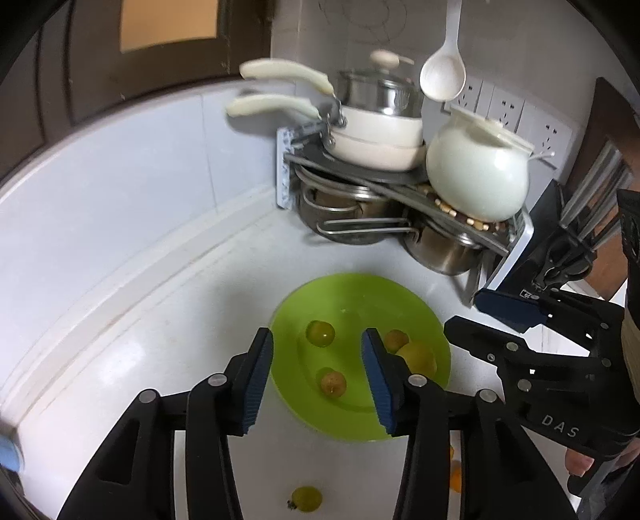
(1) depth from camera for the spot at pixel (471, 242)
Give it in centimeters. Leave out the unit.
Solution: 31.2
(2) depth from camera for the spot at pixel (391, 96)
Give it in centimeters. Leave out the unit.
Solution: 26.6
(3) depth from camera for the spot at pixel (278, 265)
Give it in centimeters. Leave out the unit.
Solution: 37.2
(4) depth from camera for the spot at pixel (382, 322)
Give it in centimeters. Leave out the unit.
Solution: 30.8
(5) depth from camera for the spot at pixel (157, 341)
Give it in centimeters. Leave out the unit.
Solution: 26.3
